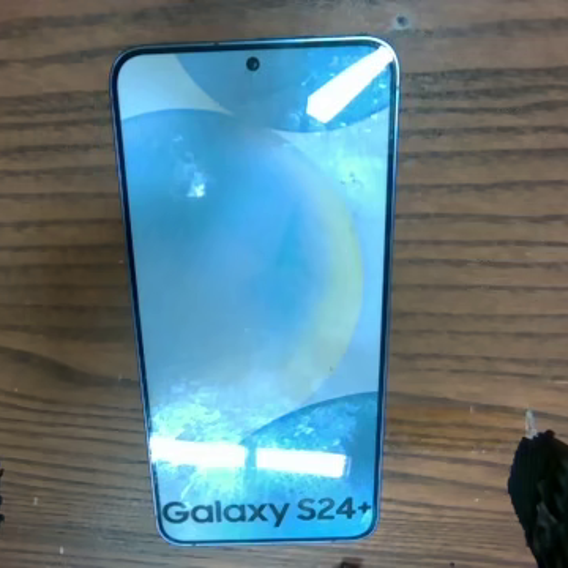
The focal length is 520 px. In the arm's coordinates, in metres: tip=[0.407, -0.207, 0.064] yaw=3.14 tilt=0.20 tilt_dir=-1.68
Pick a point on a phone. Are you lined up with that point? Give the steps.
Phone: pixel (256, 120)
Going straight down, the gripper lands at: (238, 345)
Error right in the image ≈ 0.004 m
Error up in the image ≈ 0.064 m
Image right, in the arm's axes = (cos(yaw), sin(yaw)) = (cos(3.14), sin(3.14)) = (-1.000, 0.002)
Image up, in the arm's axes = (-sin(yaw), cos(yaw)) = (-0.002, -1.000)
Move = error right · image right + error up · image up = 0.004 · (-1.000, 0.002) + 0.064 · (-0.002, -1.000) = (-0.004, -0.064) m
Goal = tip + move = (0.407, -0.207) + (-0.004, -0.064) = (0.403, -0.271) m
Length of the move = √((-0.004)² + (-0.064)²) = 0.064 m
Lined up (within 0.02 m)? 0.064 ≥ 0.02, so no
